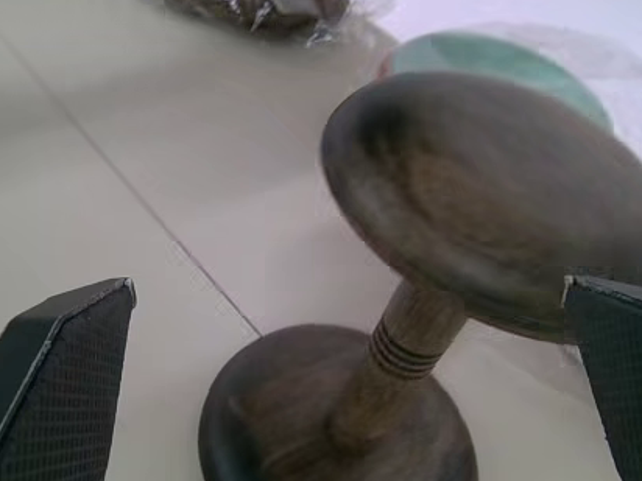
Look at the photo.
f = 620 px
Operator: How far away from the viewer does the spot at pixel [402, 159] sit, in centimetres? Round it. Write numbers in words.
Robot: eighteen centimetres
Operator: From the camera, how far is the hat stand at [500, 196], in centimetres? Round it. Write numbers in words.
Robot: eighteen centimetres
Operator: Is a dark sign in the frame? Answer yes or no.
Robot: no
